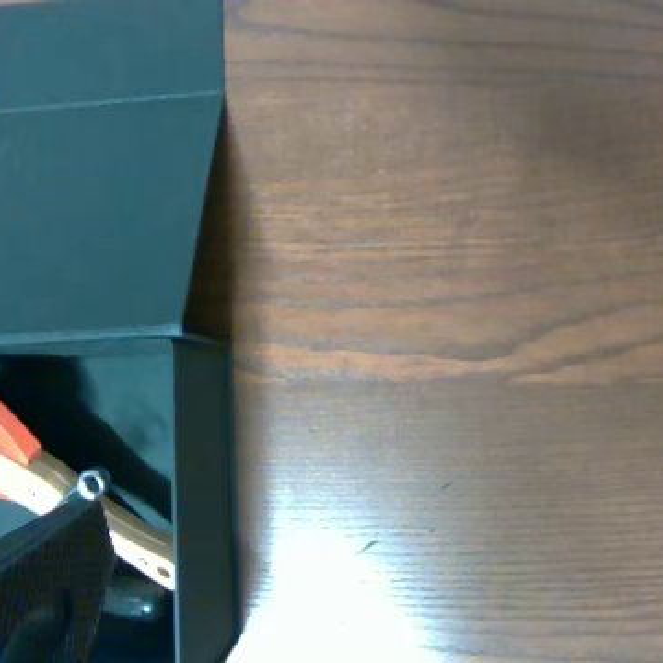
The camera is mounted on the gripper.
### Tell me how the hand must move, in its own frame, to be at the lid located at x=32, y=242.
left: 7.9 inches, down: 0.9 inches, forward: 9.8 inches

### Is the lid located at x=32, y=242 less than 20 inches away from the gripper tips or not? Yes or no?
yes

